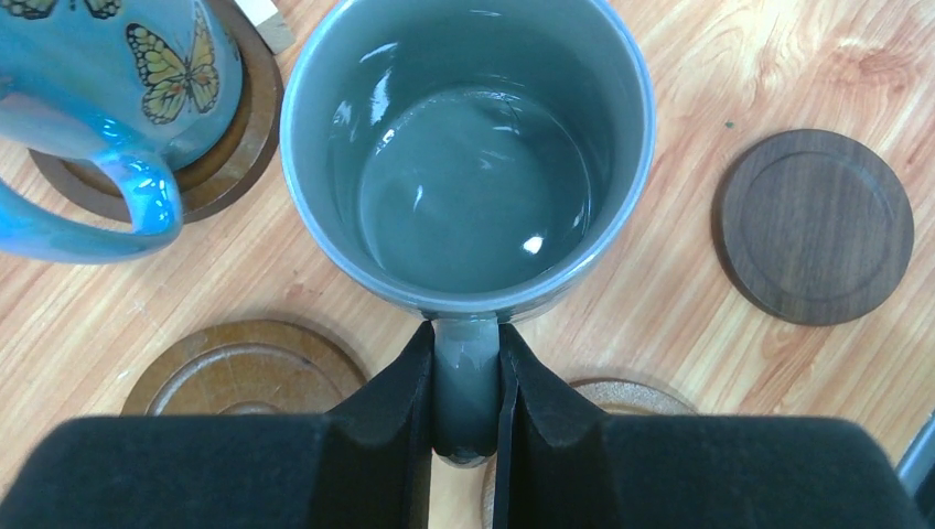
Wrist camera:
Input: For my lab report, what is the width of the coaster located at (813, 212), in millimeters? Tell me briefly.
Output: 89 mm or so.
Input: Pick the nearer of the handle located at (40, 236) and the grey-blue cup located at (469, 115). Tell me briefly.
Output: The handle is closer.
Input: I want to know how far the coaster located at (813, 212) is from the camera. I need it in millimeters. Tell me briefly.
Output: 213 mm or so.
